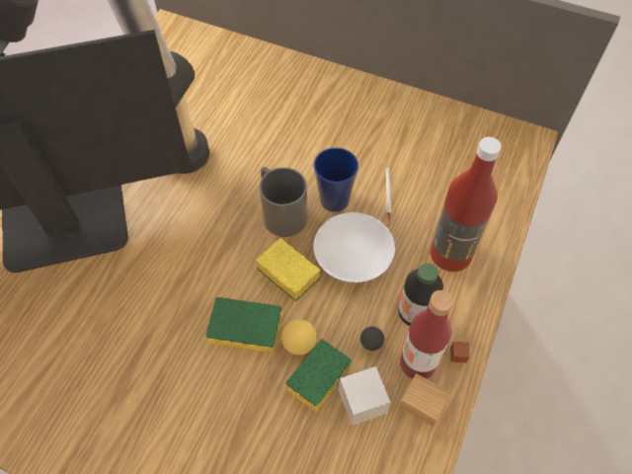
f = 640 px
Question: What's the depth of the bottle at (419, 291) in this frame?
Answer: Around 98.0 cm.

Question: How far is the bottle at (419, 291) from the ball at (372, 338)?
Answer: I'd say 11.0 cm.

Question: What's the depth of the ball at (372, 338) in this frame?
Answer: Close to 101.9 cm.

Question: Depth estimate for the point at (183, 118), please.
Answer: Roughly 114.2 cm.

